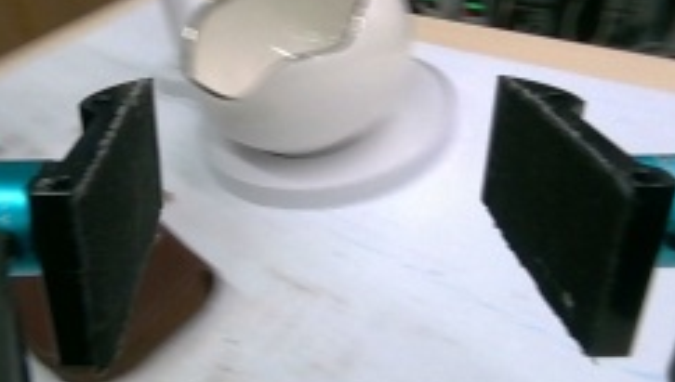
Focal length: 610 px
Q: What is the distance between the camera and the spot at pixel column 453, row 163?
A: 36.2 centimeters
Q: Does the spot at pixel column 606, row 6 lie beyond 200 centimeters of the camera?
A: nope
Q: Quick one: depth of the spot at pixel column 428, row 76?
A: 41.6 centimeters
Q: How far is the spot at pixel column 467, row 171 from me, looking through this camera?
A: 35.4 centimeters
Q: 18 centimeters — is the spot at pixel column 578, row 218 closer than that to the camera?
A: yep
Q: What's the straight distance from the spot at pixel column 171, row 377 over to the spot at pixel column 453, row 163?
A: 19.6 centimeters
